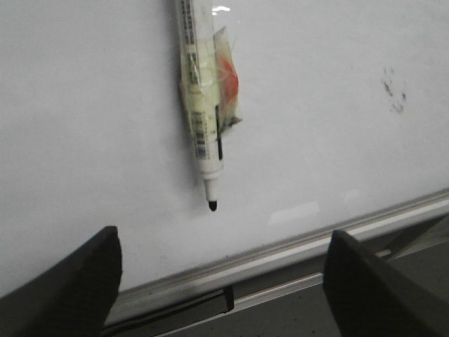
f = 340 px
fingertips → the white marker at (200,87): 79 millimetres
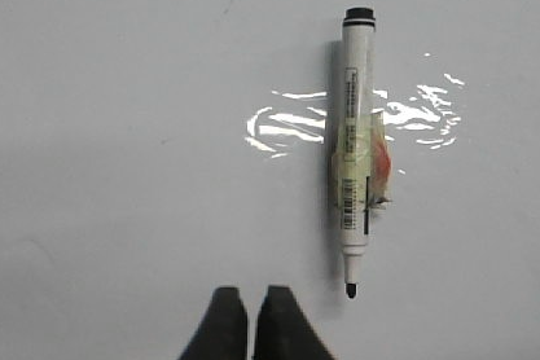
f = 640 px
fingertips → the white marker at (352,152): 192 millimetres
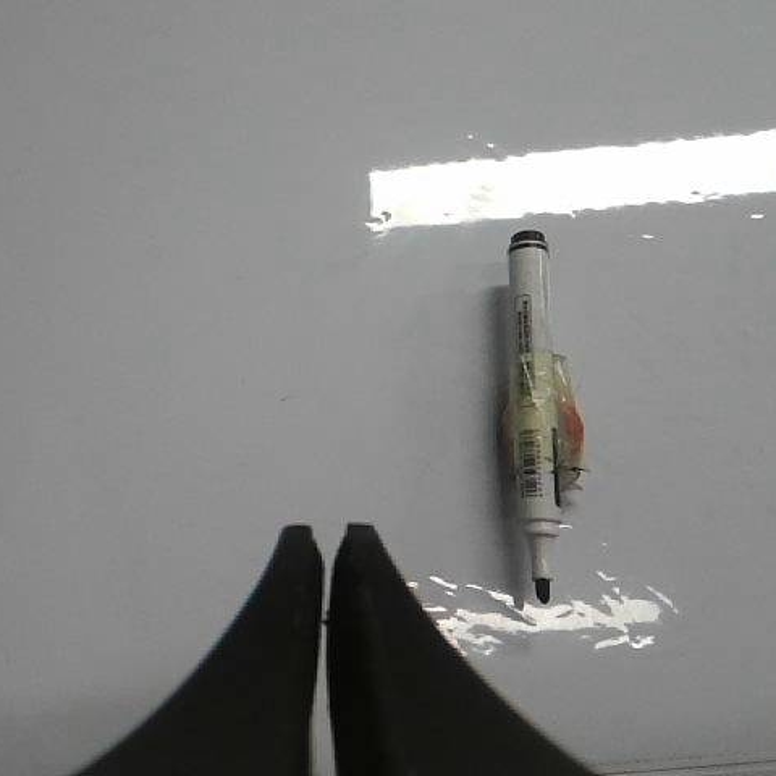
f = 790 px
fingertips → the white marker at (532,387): 186 millimetres
